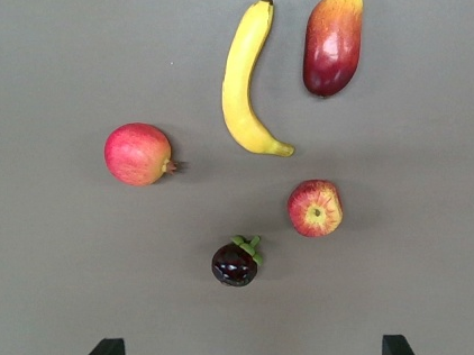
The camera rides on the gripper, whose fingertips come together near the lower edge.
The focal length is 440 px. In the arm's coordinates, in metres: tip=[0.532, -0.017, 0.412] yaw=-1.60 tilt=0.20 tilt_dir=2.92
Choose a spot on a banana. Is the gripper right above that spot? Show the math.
Banana: pixel (247, 129)
Spot straight below the gripper: (288, 139)
Error right in the image ≈ -0.049 m
Error up in the image ≈ 0.019 m
Image right, in the arm's axes = (cos(yaw), sin(yaw)) = (cos(-1.60), sin(-1.60)) = (-0.029, -1.000)
Image up, in the arm's axes = (-sin(yaw), cos(yaw)) = (1.000, -0.029)
Move = error right × image right + error up × image up = -0.049 × (-0.029, -1.000) + 0.019 × (1.000, -0.029) = (0.020, 0.048) m
Goal = tip + move = (0.532, -0.017) + (0.020, 0.048) = (0.552, 0.031) m
Length of the move = √(0.020² + 0.048²) = 0.052 m
Lined up (within 0.02 m)? 0.052 ≥ 0.02, so no
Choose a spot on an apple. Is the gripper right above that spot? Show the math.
Apple: pixel (315, 200)
Spot straight below the gripper: (288, 139)
Error right in the image ≈ 0.033 m
Error up in the image ≈ -0.064 m
Image right, in the arm's axes = (cos(yaw), sin(yaw)) = (cos(-1.60), sin(-1.60)) = (-0.029, -1.000)
Image up, in the arm's axes = (-sin(yaw), cos(yaw)) = (1.000, -0.029)
Move = error right × image right + error up × image up = 0.033 × (-0.029, -1.000) + (-0.064) × (1.000, -0.029) = (-0.065, -0.031) m
Goal = tip + move = (0.532, -0.017) + (-0.065, -0.031) = (0.467, -0.048) m
Length of the move = √((-0.065)² + (-0.031)²) = 0.072 m
Lined up (within 0.02 m)? 0.072 ≥ 0.02, so no
